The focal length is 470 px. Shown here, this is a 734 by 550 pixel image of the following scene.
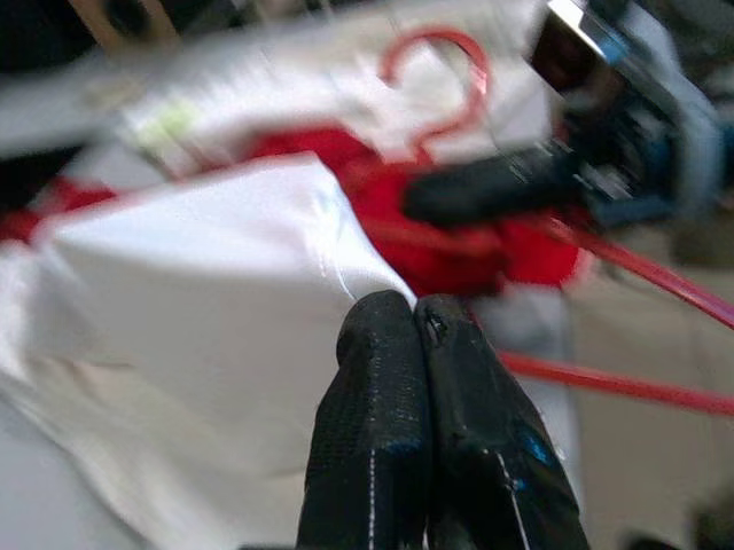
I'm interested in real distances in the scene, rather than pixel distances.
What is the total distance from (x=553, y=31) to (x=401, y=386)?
206 mm

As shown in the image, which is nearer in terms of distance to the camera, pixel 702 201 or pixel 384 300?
pixel 384 300

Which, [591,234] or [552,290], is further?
[552,290]

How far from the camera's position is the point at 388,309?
0.083m

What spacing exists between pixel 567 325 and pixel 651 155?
0.173 meters

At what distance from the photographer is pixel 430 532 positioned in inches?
2.37

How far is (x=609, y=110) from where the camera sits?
18.1 centimetres

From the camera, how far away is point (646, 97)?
0.597 ft

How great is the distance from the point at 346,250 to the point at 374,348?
0.149 ft

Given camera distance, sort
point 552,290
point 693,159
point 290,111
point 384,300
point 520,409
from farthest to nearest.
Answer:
point 290,111 → point 552,290 → point 693,159 → point 384,300 → point 520,409

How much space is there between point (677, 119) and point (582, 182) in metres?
0.041

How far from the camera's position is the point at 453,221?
205mm

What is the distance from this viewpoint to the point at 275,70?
651mm

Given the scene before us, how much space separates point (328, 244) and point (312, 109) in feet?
1.317

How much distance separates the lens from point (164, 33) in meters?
0.949

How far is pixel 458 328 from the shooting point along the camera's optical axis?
74 mm

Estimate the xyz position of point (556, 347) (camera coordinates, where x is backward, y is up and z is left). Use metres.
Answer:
(-0.321, -0.050, -0.133)

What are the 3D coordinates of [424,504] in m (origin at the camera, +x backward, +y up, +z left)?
(-0.058, -0.029, -0.007)

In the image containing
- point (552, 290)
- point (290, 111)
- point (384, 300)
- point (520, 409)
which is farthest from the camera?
point (290, 111)

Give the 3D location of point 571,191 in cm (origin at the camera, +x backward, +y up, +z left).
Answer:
(-19.3, 3.6, -8.7)

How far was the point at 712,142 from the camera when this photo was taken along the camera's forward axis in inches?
6.78

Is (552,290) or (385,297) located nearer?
(385,297)
